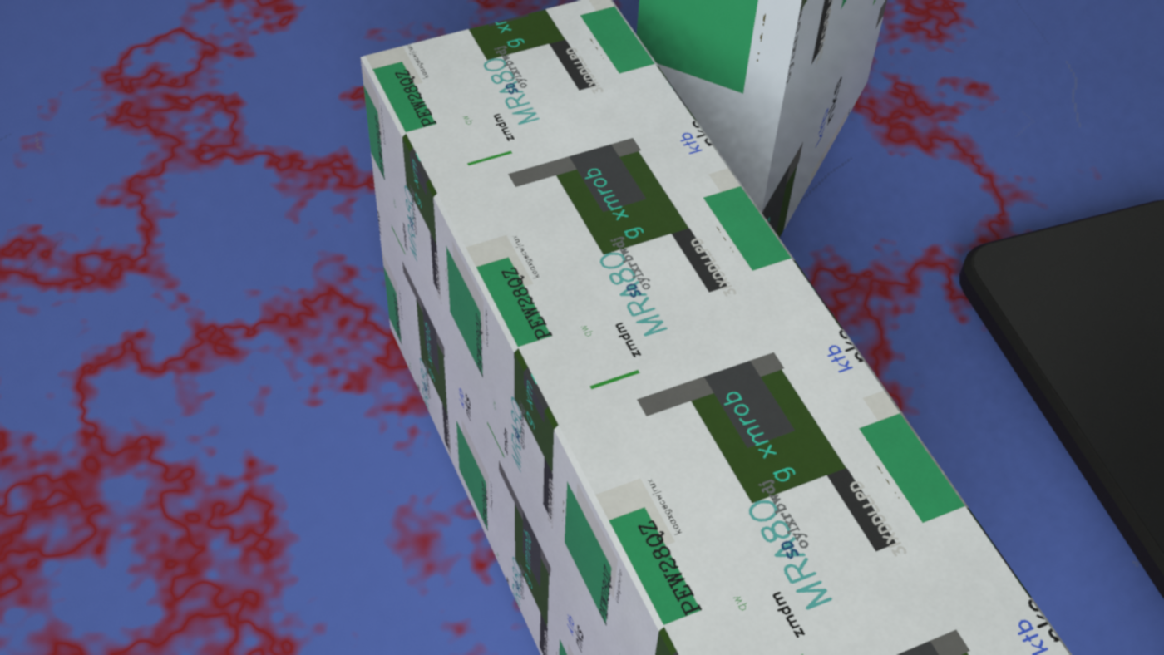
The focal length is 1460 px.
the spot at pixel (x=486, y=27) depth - 11.5 in.
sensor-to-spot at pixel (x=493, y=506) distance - 11.8 in.
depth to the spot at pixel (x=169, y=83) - 16.0 in.
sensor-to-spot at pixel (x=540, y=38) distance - 11.4 in.
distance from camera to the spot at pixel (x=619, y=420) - 9.2 in.
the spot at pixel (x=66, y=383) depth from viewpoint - 13.4 in.
